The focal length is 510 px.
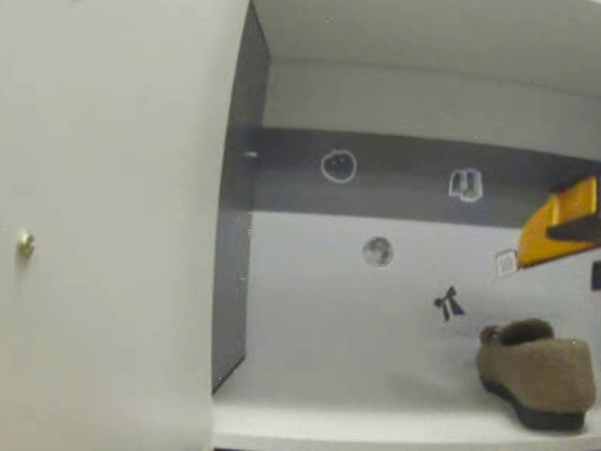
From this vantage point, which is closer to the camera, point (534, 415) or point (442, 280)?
point (534, 415)

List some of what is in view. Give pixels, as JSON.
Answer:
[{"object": "tall white shoe cabinet", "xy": [96, 237]}]

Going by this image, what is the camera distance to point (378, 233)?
640 millimetres

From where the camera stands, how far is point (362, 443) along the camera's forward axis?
340 millimetres

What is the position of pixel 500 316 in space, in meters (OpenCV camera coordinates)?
(0.265, 0.133, 0.612)

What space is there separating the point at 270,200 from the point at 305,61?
0.23 m

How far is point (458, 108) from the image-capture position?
63.8cm

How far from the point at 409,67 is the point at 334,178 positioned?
207mm

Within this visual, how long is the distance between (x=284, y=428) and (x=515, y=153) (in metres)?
0.50

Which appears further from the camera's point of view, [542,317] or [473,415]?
[542,317]

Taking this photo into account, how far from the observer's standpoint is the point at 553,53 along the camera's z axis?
0.53 metres

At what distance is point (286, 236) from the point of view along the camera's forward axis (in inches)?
25.79

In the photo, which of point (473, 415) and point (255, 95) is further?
point (255, 95)

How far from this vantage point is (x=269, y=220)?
2.163ft

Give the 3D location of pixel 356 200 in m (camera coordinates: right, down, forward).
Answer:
(0.072, -0.038, 0.647)

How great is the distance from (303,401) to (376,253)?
259 millimetres

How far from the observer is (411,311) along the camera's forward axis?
2.060 feet

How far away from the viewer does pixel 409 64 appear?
2.104 feet
